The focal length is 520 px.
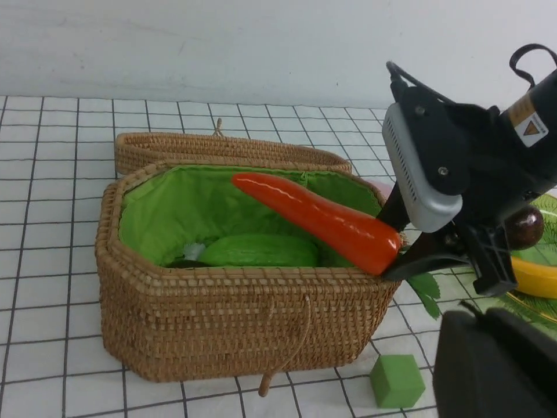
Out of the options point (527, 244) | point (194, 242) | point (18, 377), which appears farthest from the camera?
point (527, 244)

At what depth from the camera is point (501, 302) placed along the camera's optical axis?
614mm

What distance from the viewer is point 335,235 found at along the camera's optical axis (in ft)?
1.357

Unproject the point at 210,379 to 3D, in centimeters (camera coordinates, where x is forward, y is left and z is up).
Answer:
(47.1, 6.2, -15.4)

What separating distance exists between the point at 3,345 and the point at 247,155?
337mm

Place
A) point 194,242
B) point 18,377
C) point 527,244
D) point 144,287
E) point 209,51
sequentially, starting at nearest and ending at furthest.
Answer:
point 144,287
point 18,377
point 194,242
point 527,244
point 209,51

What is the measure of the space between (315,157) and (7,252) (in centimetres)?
36.5

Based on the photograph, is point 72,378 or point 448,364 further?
point 72,378

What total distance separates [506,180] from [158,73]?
2.036 feet

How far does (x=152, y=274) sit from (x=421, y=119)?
0.693 feet

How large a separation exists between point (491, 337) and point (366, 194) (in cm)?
41.0

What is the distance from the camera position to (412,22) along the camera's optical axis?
883 mm

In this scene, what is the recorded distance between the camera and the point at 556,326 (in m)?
0.584

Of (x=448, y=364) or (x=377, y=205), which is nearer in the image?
(x=448, y=364)

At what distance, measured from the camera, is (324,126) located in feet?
2.910

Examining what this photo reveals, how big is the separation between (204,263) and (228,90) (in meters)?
0.442

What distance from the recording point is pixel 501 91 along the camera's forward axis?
104.0 centimetres

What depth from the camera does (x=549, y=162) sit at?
0.322 metres

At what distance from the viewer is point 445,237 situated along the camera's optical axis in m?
0.366

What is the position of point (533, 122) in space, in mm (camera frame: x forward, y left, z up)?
(320, -154, 52)

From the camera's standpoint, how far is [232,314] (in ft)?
1.314

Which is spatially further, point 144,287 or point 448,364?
point 144,287

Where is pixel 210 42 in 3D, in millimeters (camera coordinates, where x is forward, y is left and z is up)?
(815, 106, 258)
